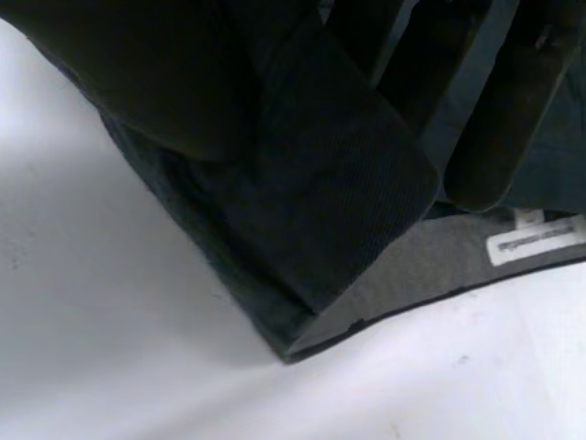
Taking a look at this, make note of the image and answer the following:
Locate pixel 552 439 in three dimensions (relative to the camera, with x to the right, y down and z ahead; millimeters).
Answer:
(149, 126, 304)

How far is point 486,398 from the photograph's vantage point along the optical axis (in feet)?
0.949

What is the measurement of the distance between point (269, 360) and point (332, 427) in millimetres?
43

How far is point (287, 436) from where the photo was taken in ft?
0.783

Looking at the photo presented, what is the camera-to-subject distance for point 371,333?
10.41 inches

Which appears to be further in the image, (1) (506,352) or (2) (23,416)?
(1) (506,352)

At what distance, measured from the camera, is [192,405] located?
0.225 meters

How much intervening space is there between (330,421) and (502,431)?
10.8cm

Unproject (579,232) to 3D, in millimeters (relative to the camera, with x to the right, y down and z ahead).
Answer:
(186, 8, 338)

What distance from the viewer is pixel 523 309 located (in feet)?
1.022

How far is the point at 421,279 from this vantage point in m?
0.278

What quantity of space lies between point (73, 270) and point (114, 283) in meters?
0.016

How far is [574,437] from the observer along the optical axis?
1.023 ft

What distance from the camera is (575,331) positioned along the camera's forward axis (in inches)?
12.89

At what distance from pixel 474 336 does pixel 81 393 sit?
0.199m

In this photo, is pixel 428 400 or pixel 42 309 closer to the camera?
pixel 42 309

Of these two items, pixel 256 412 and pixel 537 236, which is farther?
pixel 537 236

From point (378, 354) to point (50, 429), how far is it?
0.479ft

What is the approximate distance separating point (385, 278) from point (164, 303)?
10.7cm

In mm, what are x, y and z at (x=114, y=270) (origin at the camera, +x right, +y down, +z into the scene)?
(-73, 20, 221)

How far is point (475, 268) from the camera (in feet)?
0.973
